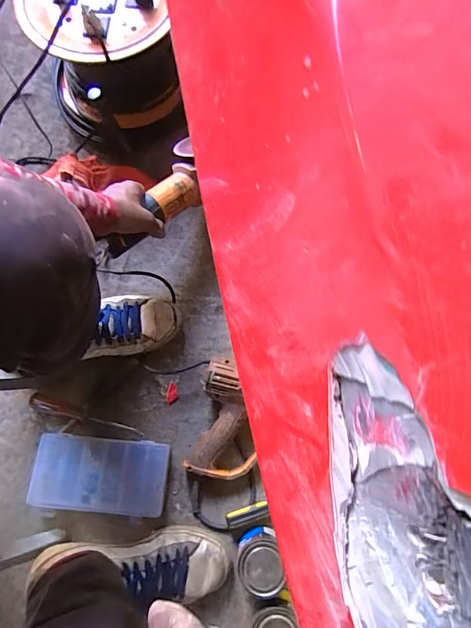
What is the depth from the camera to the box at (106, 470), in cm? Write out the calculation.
Edges: (32, 467), (167, 480)
Physical size across the line of sight ≈ 21.8 cm
Size in pixels = √((167 - 32)² + (480 - 467)²) = 136 px
Focal length ≈ 400 px
Depth = focal length · physical size / size in pixels = 400 · 21.8 / 136 = 64.1 cm
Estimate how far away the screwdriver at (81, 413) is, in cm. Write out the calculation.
Edges: (29, 400), (144, 438)
Physical size across the line of sight ≈ 20.2 cm
Size in pixels = √((144 - 29)² + (438 - 400)²) = 121 px
Depth = focal length · physical size / size in pixels = 400 · 20.2 / 121 = 66.8 cm
